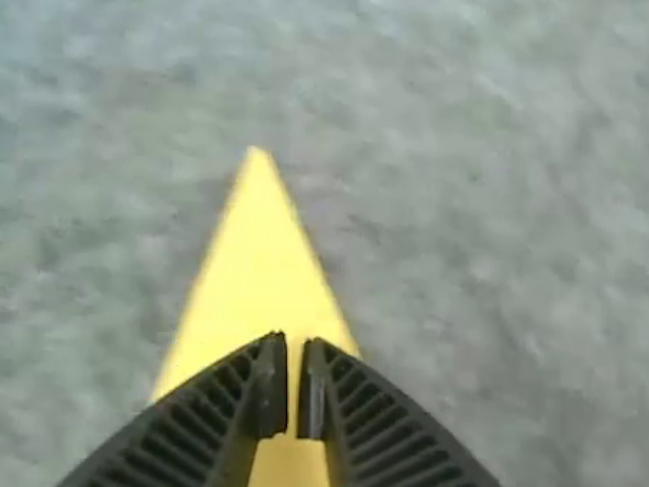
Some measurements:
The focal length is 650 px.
[request] The spot at 534,346: how much farther than the spot at 45,476?
Options: 0.060m | 0.028m
[reply] 0.028m
[request] Camera distance of the spot at 162,358?
Options: 0.154m | 0.051m | 0.089m
[reply] 0.154m
[request] Range to the spot at 598,270?
Options: 0.175m | 0.353m | 0.248m
[reply] 0.175m
[request] The spot at 273,62 is how far from the camera?
Options: 0.016m | 0.076m | 0.164m | 0.035m
[reply] 0.164m
